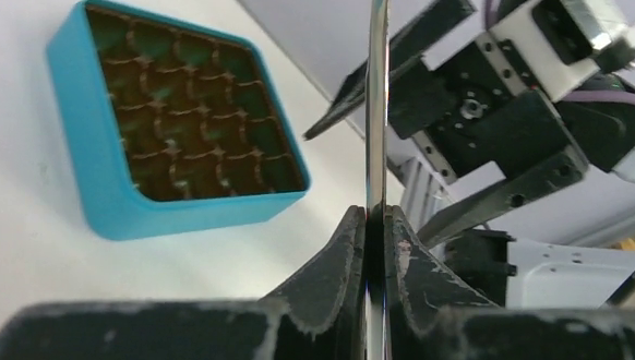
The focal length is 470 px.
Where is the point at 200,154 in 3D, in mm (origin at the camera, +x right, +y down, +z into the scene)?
(-95, -22, 404)

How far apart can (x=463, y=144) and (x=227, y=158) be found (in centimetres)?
21.3

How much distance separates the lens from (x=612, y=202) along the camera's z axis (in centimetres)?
71.5

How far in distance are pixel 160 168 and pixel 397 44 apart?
207 millimetres

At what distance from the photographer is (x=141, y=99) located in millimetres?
398

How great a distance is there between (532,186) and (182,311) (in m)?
0.270

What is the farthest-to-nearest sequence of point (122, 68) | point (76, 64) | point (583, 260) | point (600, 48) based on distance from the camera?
point (583, 260) > point (122, 68) > point (76, 64) > point (600, 48)

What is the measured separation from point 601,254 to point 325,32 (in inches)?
19.23

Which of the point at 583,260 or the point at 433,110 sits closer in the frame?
the point at 433,110

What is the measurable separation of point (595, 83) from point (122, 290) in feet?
1.220

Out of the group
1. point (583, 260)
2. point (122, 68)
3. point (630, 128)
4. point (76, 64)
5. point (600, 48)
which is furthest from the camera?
point (583, 260)

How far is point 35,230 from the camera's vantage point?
336 mm

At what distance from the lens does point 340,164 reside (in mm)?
624

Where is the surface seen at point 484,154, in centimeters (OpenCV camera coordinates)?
(10.8, -1.7, 29.3)

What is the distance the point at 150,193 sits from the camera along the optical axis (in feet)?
1.188

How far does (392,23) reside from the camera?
670mm

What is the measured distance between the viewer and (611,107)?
315mm

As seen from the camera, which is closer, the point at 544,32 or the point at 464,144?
the point at 544,32

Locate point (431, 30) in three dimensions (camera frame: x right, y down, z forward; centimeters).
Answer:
(6.7, -8.8, 26.7)

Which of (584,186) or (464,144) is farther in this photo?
(584,186)

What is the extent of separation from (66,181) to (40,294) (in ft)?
0.271

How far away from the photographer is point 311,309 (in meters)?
0.074

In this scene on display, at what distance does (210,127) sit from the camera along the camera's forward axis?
0.432 meters
